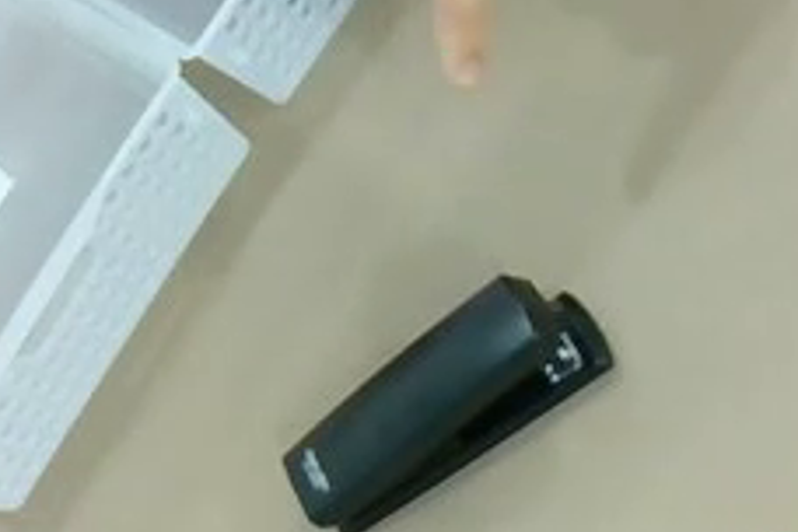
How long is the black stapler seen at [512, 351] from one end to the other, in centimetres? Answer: 12.1 centimetres
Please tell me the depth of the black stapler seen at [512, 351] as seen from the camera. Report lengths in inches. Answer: 16.3 inches
